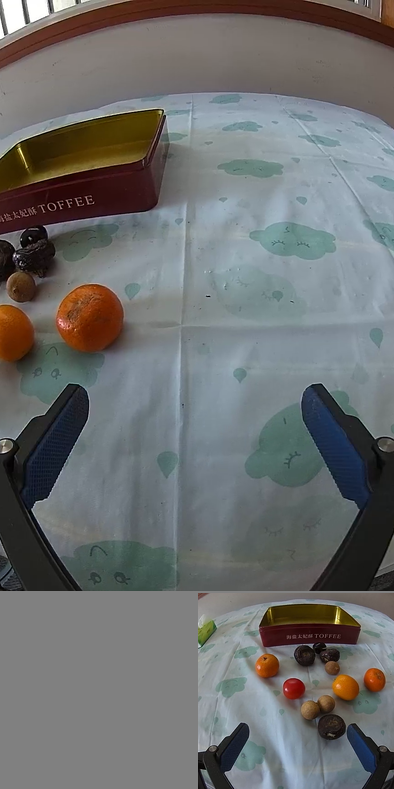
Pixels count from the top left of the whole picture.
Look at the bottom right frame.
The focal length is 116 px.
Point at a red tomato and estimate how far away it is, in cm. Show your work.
Location: (294, 688)
Endpoints: (282, 688), (305, 688)
Span in pixels = 305 - 282 = 23 px
Real span ~ 3.1 cm
Distance = focal length * real span / span in pixels = 116 * 3.1 / 23 = 15.6 cm
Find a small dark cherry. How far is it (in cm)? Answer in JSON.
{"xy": [319, 647], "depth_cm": 21.0}
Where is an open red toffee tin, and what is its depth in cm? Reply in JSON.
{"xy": [310, 637], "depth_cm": 23.0}
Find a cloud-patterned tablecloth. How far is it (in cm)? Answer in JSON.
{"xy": [203, 694], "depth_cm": 17.9}
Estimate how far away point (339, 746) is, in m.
0.130
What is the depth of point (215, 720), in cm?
15.2
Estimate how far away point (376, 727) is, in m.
0.139
